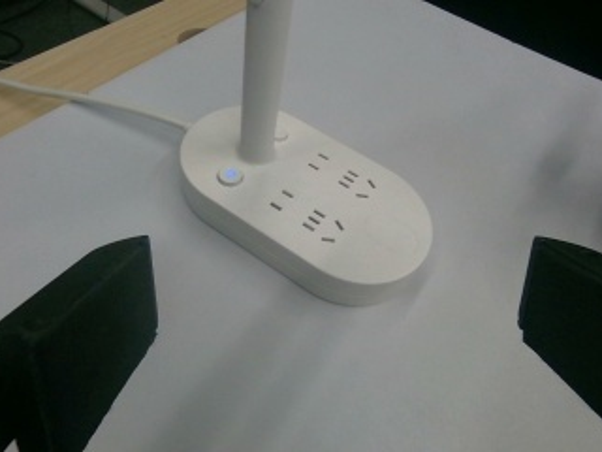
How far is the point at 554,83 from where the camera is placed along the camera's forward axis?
1.467 feet

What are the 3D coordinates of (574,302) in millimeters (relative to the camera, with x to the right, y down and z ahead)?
(52, 15, 78)

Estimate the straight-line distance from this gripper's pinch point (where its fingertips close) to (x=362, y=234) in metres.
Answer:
0.14

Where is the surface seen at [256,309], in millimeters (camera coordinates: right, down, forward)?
(-26, 50, 243)

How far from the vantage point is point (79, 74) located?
14.66 inches

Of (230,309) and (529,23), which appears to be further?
(529,23)

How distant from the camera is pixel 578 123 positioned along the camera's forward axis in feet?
1.34

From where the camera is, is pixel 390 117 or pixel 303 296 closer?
pixel 303 296

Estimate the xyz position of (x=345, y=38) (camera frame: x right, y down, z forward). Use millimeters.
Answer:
(47, -201, 436)

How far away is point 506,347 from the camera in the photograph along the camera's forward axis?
0.25 m

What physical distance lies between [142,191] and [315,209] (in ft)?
0.40

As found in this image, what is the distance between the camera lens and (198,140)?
275 millimetres

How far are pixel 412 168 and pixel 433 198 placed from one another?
0.107 feet

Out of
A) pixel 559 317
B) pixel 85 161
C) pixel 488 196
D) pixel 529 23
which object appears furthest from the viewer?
pixel 529 23

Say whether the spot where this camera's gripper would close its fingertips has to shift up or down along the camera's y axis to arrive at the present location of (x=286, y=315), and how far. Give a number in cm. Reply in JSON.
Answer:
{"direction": "down", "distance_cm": 4.7}

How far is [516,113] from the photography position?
1.320ft

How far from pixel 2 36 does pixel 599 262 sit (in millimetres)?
1944

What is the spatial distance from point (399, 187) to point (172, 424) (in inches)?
7.73

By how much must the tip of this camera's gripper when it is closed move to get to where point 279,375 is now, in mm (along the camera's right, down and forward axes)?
(-22, 76, 111)

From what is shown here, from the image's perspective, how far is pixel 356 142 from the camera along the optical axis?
343 mm

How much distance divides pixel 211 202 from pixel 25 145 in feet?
0.50

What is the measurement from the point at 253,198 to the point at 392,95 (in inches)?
8.24

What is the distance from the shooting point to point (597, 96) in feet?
1.46

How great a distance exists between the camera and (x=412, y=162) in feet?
1.11

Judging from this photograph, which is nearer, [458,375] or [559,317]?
[559,317]

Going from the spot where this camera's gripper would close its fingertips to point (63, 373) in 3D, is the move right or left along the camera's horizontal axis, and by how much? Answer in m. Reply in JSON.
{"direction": "left", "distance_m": 0.046}

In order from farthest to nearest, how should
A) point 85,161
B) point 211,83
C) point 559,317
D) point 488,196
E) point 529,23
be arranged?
point 529,23, point 211,83, point 488,196, point 85,161, point 559,317
